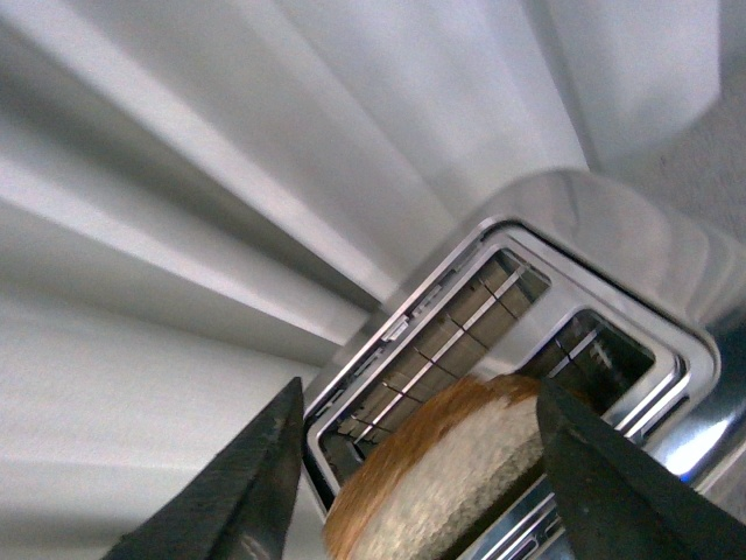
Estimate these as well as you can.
- Would cropping away the right half of this picture keep the toaster in view?
- No.
- If I nudge the toaster horizontally to increase its separation from the gripper, does it move left or right?
- Right.
